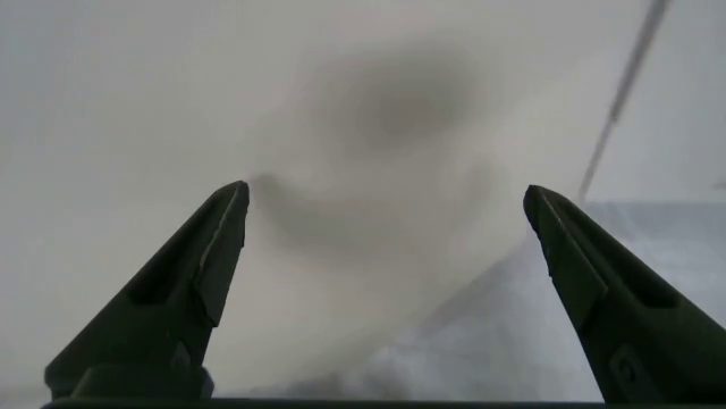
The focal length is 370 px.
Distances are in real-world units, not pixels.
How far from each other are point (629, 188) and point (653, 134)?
0.13m

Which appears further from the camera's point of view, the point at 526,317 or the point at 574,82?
the point at 526,317

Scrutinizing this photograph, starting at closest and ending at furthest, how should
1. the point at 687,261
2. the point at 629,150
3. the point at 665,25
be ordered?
1. the point at 665,25
2. the point at 629,150
3. the point at 687,261

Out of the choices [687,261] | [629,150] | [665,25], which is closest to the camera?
[665,25]

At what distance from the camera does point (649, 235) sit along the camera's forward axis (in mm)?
560

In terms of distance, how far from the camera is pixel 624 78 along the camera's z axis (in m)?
0.27

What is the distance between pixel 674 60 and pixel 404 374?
55.1 centimetres

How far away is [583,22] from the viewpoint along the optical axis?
0.755 feet

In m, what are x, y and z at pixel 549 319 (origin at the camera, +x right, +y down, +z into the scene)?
(0.283, 0.173, 0.563)

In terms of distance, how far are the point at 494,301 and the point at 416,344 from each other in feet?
0.48

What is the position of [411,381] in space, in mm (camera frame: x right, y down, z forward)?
(81, 290, 615)

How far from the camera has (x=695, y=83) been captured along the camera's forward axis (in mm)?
271

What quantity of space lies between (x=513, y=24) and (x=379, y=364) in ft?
1.87

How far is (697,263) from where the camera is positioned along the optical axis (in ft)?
1.74

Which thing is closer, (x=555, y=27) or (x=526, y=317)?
(x=555, y=27)

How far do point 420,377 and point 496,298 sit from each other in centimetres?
18.0

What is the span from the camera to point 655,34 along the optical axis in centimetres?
23.3

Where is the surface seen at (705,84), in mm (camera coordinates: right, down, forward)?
(249, -88, 271)

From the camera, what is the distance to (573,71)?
0.27m

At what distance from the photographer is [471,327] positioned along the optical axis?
60.2 cm

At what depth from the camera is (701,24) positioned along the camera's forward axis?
224 millimetres

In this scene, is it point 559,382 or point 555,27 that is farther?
point 559,382

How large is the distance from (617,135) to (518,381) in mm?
390
